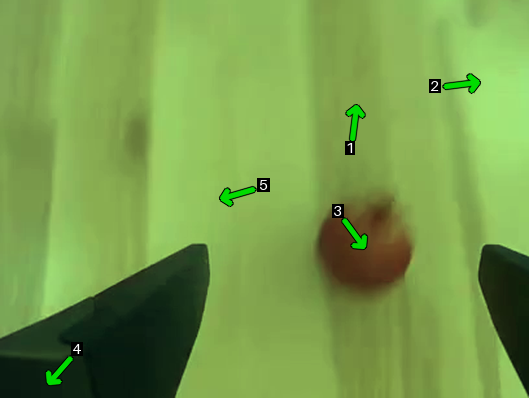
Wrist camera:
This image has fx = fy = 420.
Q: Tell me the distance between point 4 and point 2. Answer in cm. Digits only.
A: 29.3
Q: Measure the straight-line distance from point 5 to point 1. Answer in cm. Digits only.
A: 9.9
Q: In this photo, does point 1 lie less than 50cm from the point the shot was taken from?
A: Yes.
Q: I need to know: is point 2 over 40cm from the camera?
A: No.
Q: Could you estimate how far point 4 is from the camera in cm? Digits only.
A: 5.4
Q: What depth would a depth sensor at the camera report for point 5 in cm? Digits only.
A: 22.3
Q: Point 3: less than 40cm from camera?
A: Yes.
